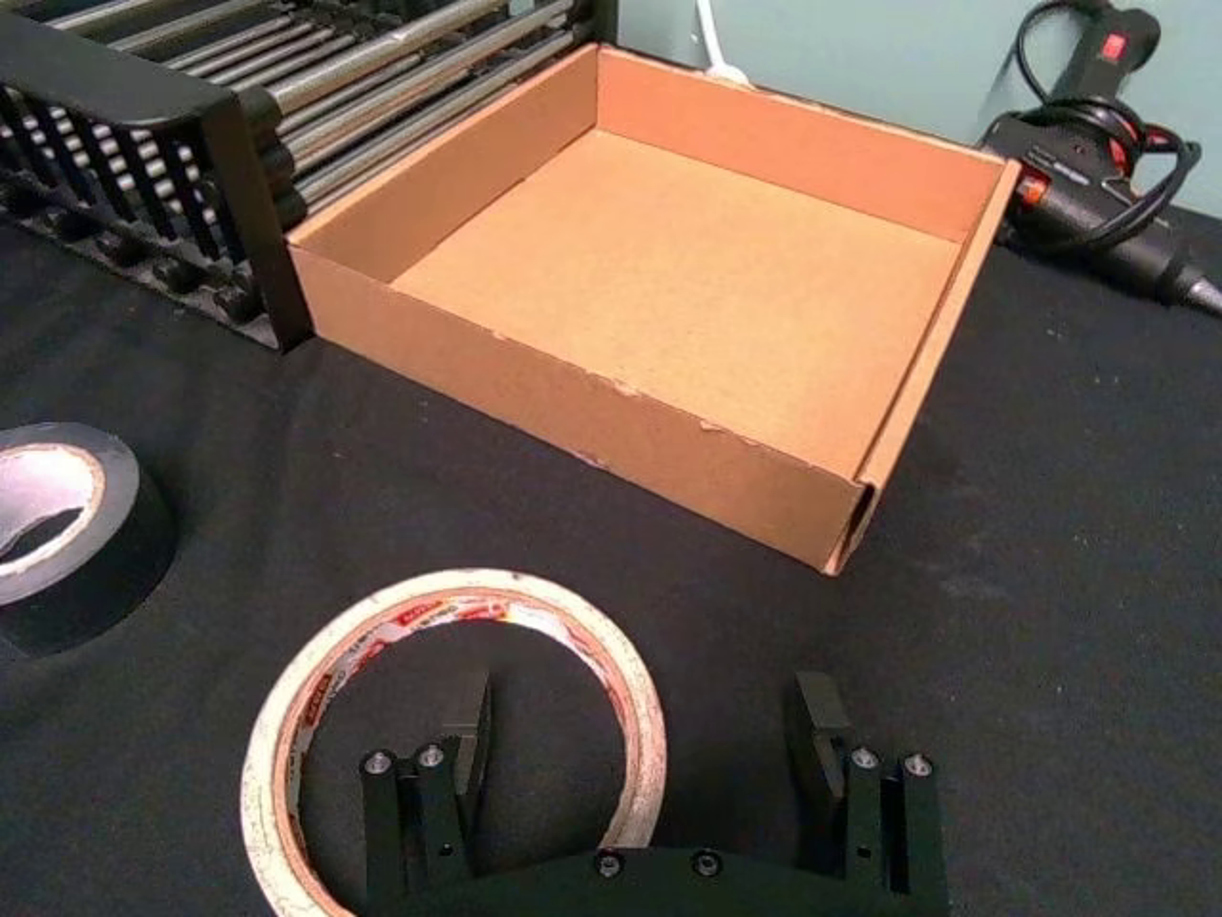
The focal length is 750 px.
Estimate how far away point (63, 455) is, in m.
0.201
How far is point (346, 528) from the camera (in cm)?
21.6
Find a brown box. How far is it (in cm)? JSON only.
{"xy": [575, 409], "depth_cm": 22.0}
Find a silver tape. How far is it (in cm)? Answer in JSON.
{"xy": [105, 554], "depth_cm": 18.2}
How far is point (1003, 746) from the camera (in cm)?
18.1
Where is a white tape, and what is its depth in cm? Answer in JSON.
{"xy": [461, 602], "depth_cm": 19.7}
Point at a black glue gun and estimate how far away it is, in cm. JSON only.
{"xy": [1098, 172], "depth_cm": 29.7}
